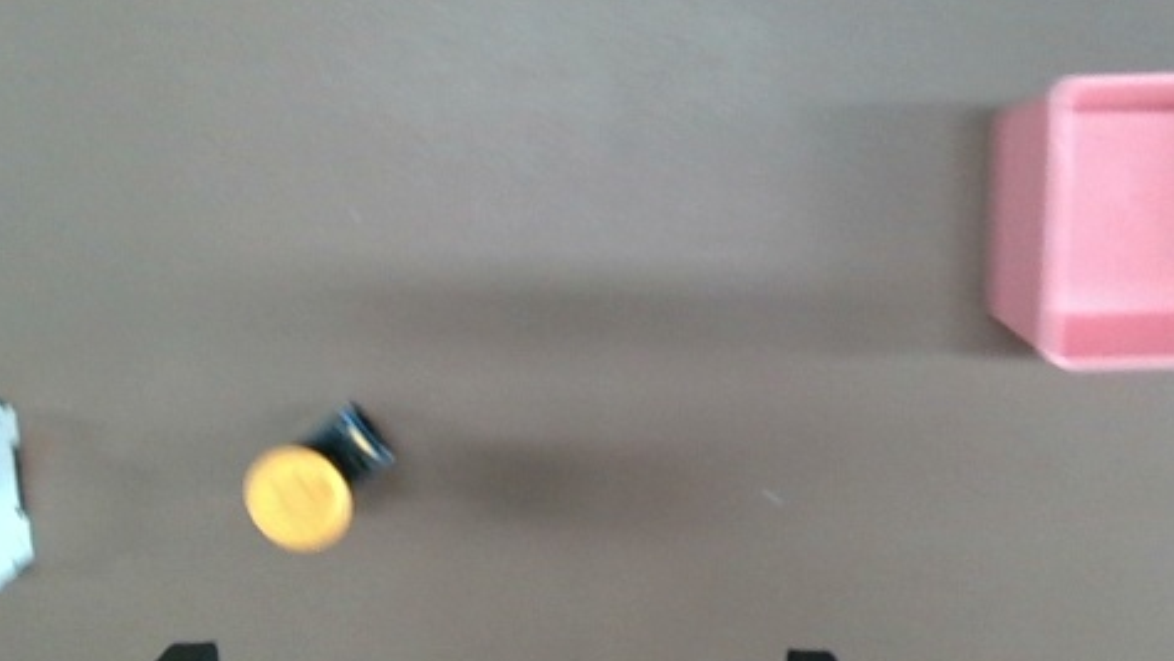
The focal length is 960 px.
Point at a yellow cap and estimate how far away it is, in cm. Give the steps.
Location: (298, 493)
Edges: (258, 459), (337, 538)
Apparent size = sqrt((337 - 258)**2 + (538 - 459)**2) = 112 px
Actual size ~ 4.2 cm
Distance from the camera = focal length * actual size / apparent size = 960 * 4.2 / 112 = 36.0 cm
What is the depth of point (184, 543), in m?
0.452
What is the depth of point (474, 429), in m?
0.443
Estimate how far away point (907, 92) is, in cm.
41.8
